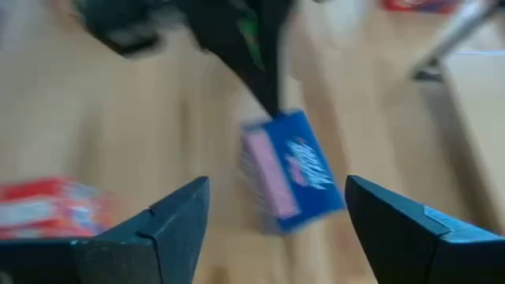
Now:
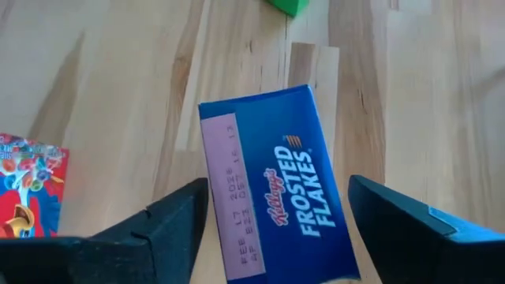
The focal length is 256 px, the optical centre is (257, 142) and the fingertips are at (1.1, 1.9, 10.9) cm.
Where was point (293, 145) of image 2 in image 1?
[303, 142]
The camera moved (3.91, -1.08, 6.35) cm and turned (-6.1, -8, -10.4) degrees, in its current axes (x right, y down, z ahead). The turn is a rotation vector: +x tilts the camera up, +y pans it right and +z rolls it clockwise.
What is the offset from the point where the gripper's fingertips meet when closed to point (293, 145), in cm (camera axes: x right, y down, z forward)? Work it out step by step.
Match in image 1: (303, 142)
Lens distortion: small
Without the rotation = (303, 142) rotated by (6.1, 8, 10.4) degrees = (343, 126)
Disparity in x = 343 - 293 = 50 px
Pixels from centre = 343 - 257 = 86 px
Depth = (focal length * move right - pixels from centre * move ahead) / disparity = (256 * 3.91 - 86 * 6.35) / 50 = (1000.96 - 546.1) / 50 = 454.86 / 50 = 9.1 cm
Right of the camera = (x - centre x) * depth / focal length = (293 - 257) * 9.1 / 256 = 1.3 cm
Down from the camera = (y - centre y) * depth / focal length = (145 - 142) * 9.1 / 256 = 0.1 cm
From the fingertips = (right, down, depth) - fingertips = (1.3, 0.1, 9.1) - (1.1, 1.9, 10.9) = (0.2, -1.8, -1.8) cm
Would closing now pinch that exact spot? no
